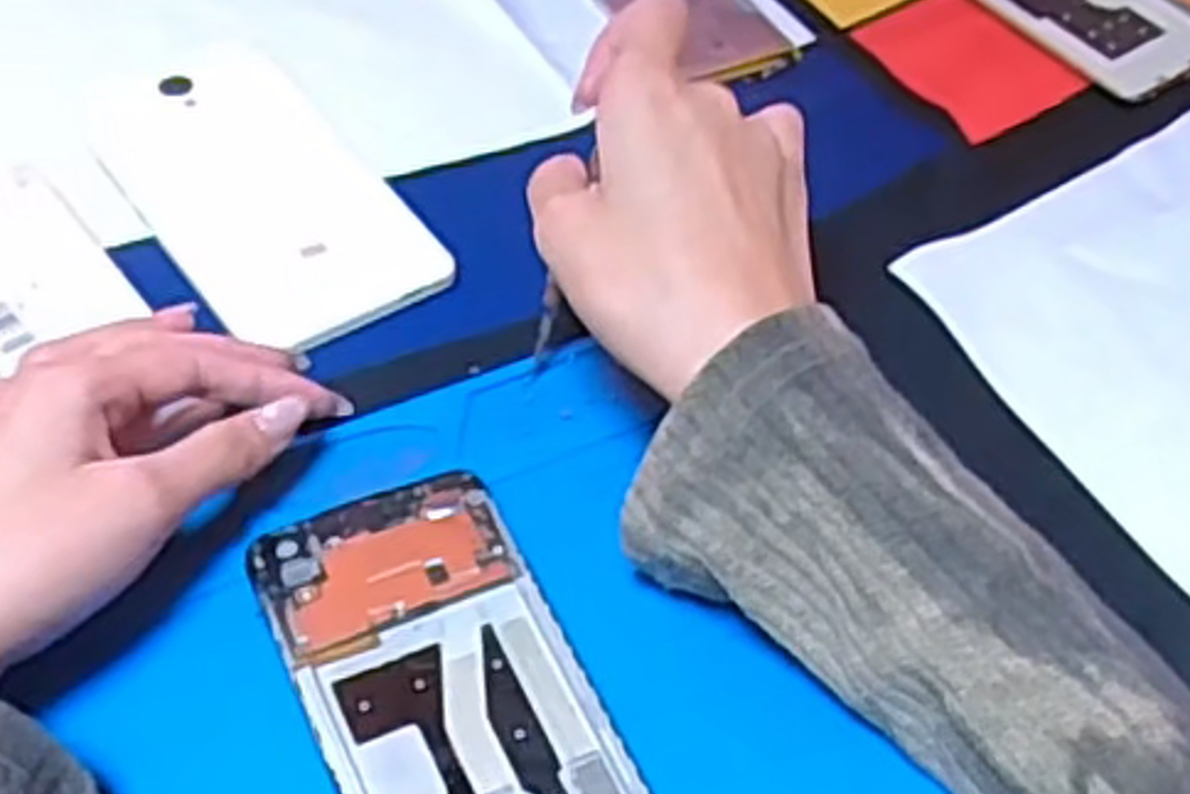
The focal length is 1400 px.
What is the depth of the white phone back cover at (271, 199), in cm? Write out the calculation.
Opposite edges: (159, 77), (367, 325)
Real span ~ 11.4 cm
Span in the image = sqrt((367 - 159)**2 + (325 - 77)**2) = 324 px
Distance from the camera = focal length * real span / span in the image = 1400 * 11.4 / 324 = 49.3 cm
